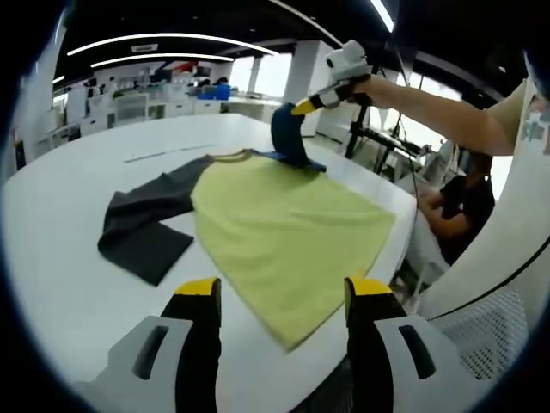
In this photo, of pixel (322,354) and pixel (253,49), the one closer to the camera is pixel (322,354).
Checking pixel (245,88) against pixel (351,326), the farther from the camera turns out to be pixel (245,88).
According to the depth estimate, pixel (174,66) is 389 centimetres from the camera.
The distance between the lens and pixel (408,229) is 34 centimetres.
